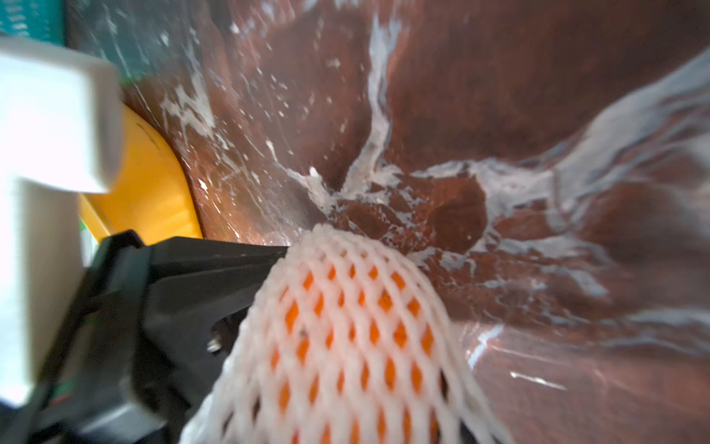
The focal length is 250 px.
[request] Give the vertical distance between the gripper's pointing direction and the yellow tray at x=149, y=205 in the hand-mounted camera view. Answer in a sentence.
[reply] The yellow tray is 0.6 inches up.
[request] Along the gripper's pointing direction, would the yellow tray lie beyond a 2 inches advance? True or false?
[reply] True
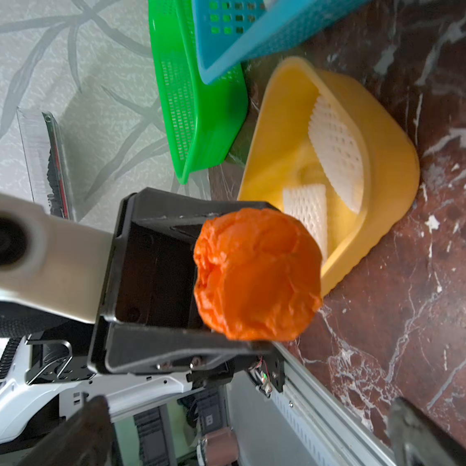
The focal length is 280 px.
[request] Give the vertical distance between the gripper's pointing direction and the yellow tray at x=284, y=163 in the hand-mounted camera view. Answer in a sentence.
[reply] The yellow tray is 0.9 inches up.
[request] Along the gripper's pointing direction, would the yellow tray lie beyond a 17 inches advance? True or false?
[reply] False
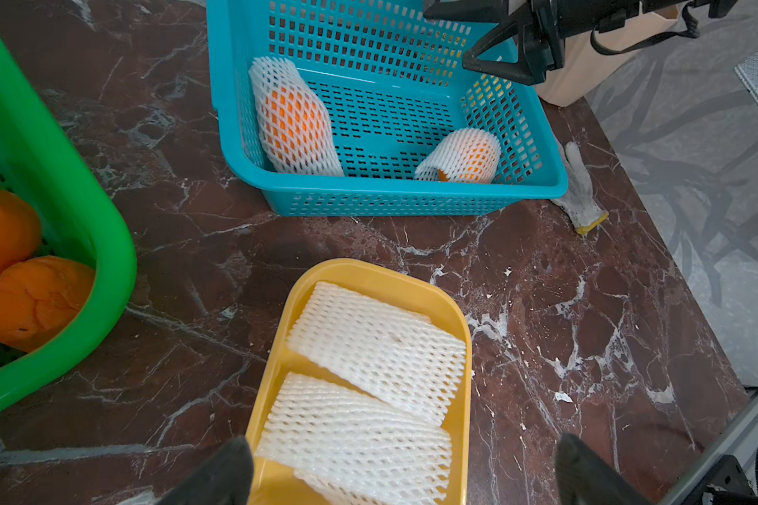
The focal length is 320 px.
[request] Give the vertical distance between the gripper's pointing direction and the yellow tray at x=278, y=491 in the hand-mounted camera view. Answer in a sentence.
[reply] The yellow tray is 6.5 inches down.
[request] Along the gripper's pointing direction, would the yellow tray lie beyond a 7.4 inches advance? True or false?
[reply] False
